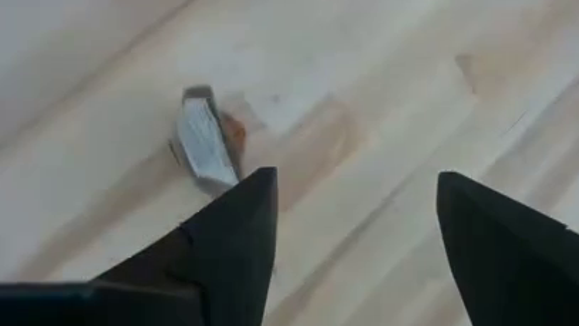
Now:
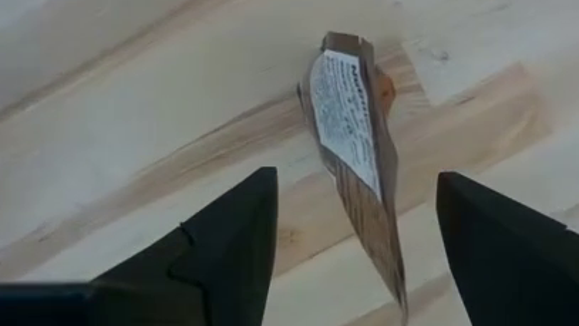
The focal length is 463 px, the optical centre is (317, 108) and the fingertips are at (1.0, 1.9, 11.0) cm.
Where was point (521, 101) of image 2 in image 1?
[338, 121]
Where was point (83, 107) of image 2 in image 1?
out of view
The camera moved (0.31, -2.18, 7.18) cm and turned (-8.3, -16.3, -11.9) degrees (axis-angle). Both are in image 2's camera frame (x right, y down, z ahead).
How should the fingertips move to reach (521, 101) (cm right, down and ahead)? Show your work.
In image 1: (338, 121)
Lens distortion: small
Corrected for the turn = (338, 121) rotated by (8.3, 16.3, 11.9) degrees = (479, 71)
Parallax in x = 479 - 521 = -42 px
Pixels from centre = 479 - 317 = 162 px
Depth = (focal length × move right - pixels from centre × move ahead) / parallax = (463 × 0.31 - 162 × 7.18) / (-42) = (143.53 - 1163.16) / (-42) = -1019.63 / (-42) = 24.3 cm
Right of the camera = (x - centre x) × depth / focal length = (521 - 317) × 24.3 / 463 = 10.7 cm
Down from the camera = (y - centre y) × depth / focal length = (101 - 108) × 24.3 / 463 = -0.4 cm
From the fingertips = (right, down, depth) - fingertips = (10.7, -0.4, 24.3) - (1.0, 1.9, 11.0) = (9.7, -2.3, 13.3) cm
Between the fingers? no
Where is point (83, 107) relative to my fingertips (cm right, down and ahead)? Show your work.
In image 1: out of view, so can't triangulate
Depth by eye ≈ 22.0 cm
Right of the camera = (x - centre x) × depth / focal length = (83 - 317) × 22.0 / 463 = -11.1 cm
Down from the camera = (y - centre y) × depth / focal length = (107 - 108) × 22.0 / 463 = 0.0 cm
From the fingertips = (right, down, depth) - fingertips = (-11.1, 0.0, 22.0) - (1.0, 1.9, 11.0) = (-12.1, -1.9, 11.0) cm
Between the fingers? no
